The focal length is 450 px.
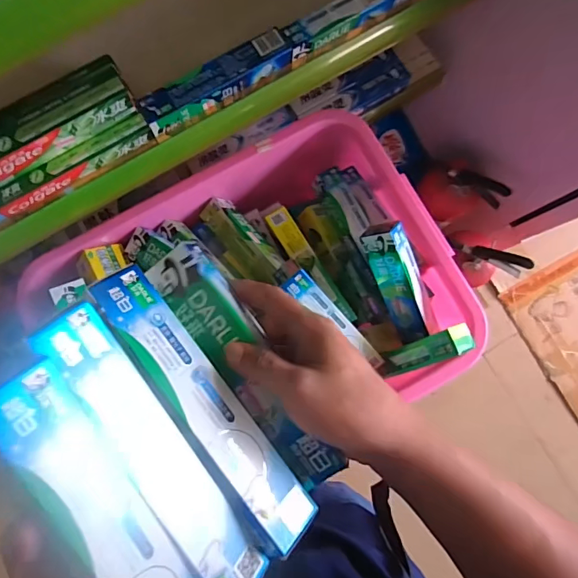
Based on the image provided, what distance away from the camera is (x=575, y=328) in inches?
55.81

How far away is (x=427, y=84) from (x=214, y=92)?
0.57 meters

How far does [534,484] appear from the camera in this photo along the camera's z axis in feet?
4.46

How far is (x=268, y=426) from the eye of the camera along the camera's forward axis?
0.31 m

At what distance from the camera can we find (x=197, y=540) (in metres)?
0.25

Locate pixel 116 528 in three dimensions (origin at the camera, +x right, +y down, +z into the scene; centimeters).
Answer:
(-8.8, 12.1, 22.2)

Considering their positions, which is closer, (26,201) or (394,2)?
(26,201)

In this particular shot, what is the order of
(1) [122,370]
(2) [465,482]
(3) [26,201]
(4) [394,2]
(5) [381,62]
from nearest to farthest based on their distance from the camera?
(1) [122,370] → (2) [465,482] → (3) [26,201] → (4) [394,2] → (5) [381,62]

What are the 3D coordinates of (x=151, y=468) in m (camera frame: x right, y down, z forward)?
(-0.076, 0.099, 0.243)

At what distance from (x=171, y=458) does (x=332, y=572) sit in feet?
0.76

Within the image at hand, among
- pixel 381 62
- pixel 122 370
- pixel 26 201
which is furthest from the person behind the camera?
pixel 381 62

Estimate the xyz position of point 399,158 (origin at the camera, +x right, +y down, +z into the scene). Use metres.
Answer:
(0.288, -0.347, 1.216)

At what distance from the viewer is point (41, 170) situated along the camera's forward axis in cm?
50.6

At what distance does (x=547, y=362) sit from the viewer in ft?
4.57

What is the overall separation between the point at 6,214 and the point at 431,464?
52.5 centimetres

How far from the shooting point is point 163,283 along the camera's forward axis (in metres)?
0.30

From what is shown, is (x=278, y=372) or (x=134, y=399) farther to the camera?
(x=278, y=372)

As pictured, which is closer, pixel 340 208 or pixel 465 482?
pixel 465 482

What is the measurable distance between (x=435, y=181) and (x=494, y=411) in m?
0.77

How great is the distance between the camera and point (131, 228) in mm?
628

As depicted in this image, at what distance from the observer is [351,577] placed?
400mm

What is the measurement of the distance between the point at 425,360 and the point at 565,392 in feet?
3.38

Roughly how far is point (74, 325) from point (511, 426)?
145.7 cm
